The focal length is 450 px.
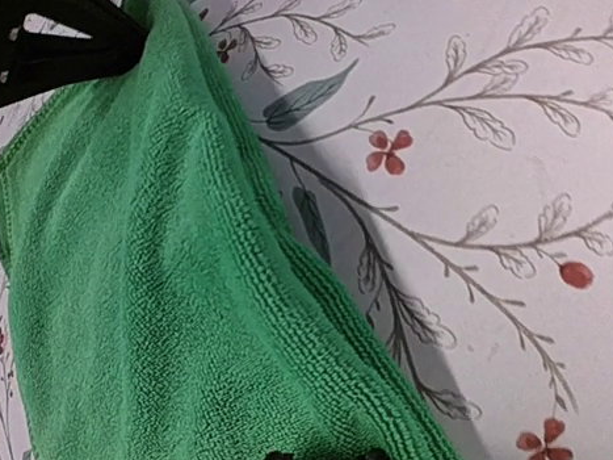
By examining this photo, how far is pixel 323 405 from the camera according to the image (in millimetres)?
94

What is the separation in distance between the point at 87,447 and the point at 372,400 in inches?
4.53

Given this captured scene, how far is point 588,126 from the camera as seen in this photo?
91mm

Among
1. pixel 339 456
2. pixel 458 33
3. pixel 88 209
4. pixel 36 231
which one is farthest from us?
pixel 36 231

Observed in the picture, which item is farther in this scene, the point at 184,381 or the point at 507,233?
the point at 184,381

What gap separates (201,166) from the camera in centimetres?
12.6

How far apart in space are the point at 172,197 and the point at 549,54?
11.6 centimetres

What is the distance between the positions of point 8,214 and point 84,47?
11.5 cm

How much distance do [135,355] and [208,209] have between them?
0.051m

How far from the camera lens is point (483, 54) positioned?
0.110m

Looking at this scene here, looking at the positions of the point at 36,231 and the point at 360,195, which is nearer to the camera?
the point at 360,195

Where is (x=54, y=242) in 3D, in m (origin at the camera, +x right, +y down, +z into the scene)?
(-0.112, 0.005, 0.178)

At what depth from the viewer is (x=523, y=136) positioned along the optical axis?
0.099 meters

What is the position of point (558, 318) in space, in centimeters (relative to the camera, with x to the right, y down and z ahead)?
(5.5, 1.9, 8.6)

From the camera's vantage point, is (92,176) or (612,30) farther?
(92,176)

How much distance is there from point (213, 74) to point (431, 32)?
0.074 metres

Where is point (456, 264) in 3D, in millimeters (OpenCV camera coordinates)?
(35, 8, 101)

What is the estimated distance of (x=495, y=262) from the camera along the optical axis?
0.096 meters

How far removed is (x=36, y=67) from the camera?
156 millimetres

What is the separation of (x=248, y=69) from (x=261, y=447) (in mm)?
124

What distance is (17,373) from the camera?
17.4 cm

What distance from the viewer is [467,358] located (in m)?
0.094

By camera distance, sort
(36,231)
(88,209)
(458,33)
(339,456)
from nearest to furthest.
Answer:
(339,456), (458,33), (88,209), (36,231)
